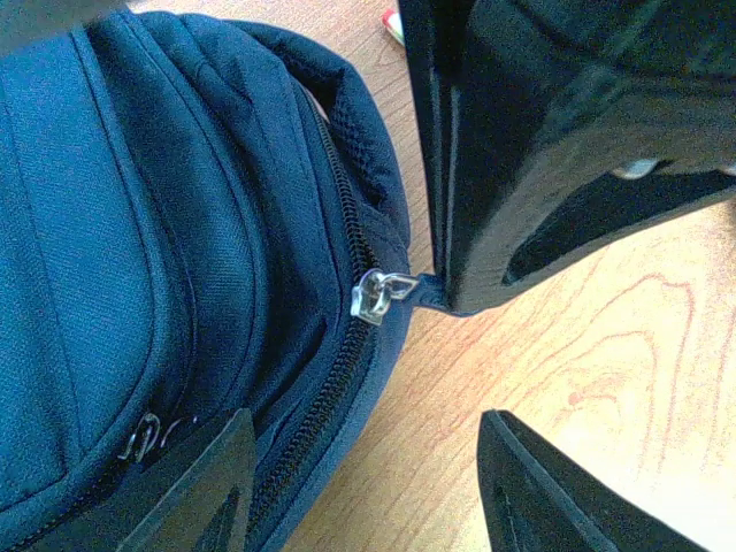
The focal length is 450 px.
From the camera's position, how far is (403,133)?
0.224m

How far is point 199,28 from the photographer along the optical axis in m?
0.163

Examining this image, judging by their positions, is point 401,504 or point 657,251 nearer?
point 401,504

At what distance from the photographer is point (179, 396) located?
0.123 m

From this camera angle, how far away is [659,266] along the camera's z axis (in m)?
0.179

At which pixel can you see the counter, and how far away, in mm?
(621, 380), 160 mm

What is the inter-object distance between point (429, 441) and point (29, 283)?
0.128 metres

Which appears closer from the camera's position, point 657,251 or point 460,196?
point 460,196

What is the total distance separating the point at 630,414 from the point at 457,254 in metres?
0.112

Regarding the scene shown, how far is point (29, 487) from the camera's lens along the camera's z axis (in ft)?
0.315

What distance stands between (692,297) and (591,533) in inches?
6.08

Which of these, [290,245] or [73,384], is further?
[290,245]

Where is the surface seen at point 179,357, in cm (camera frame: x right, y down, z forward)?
(-4.9, 2.1, 12.0)

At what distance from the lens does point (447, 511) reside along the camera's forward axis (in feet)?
0.476

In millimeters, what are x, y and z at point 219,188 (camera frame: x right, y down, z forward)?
(-45, -28, 139)

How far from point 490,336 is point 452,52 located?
0.122 m

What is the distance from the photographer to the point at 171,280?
122 mm

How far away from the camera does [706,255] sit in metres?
0.179
